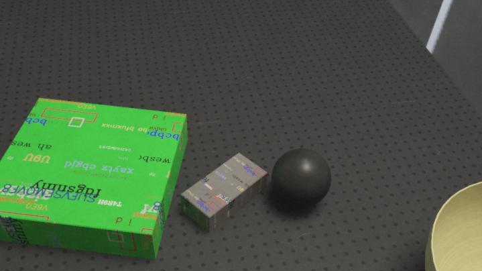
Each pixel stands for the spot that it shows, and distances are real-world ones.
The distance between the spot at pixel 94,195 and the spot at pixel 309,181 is 19.0 cm.
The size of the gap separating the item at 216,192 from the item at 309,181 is 0.5 cm.
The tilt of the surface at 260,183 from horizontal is 89°.
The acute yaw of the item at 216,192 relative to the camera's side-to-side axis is 47°.
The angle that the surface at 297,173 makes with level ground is 36°.
